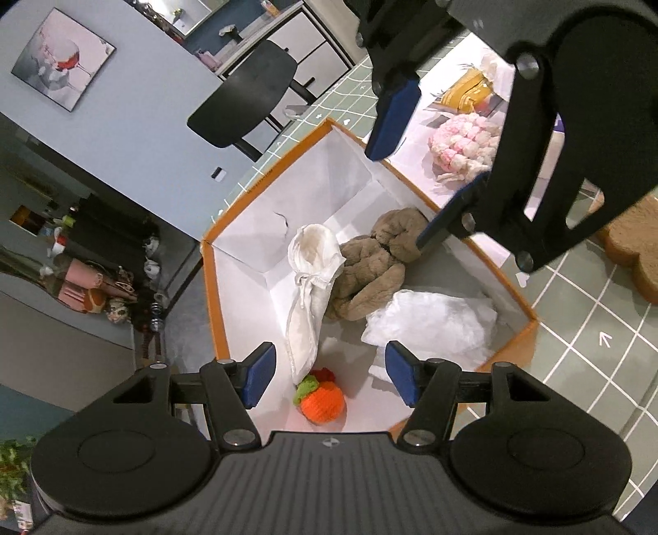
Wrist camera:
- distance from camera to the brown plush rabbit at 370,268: 27 cm
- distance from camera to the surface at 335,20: 143 cm
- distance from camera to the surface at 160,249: 275 cm
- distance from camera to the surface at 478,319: 22 cm
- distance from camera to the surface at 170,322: 204 cm
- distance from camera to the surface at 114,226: 256 cm
